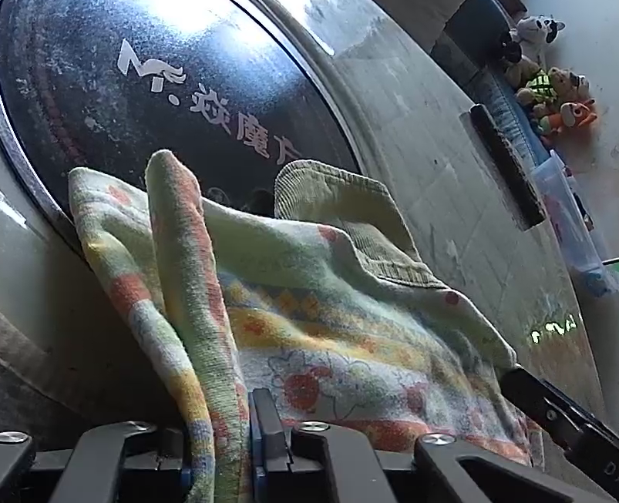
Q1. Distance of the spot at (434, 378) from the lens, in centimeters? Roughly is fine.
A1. 24

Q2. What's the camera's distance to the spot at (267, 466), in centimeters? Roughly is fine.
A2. 10

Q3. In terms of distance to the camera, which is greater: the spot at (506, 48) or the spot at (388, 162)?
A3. spot at (506, 48)

